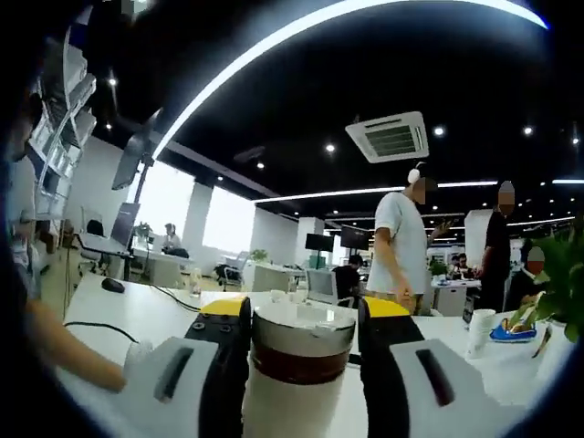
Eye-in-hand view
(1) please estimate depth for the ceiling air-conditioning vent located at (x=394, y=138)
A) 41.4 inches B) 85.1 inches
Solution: B) 85.1 inches
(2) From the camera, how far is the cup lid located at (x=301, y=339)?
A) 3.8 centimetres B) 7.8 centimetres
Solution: B) 7.8 centimetres
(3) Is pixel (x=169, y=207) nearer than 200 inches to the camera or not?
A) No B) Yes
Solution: B) Yes
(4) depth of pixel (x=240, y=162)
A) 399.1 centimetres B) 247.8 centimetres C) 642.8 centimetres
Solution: A) 399.1 centimetres
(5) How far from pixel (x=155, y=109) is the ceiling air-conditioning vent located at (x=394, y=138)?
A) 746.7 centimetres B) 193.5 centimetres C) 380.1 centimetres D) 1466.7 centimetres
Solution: C) 380.1 centimetres
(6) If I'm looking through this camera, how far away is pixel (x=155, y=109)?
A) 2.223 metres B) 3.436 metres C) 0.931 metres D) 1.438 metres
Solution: A) 2.223 metres
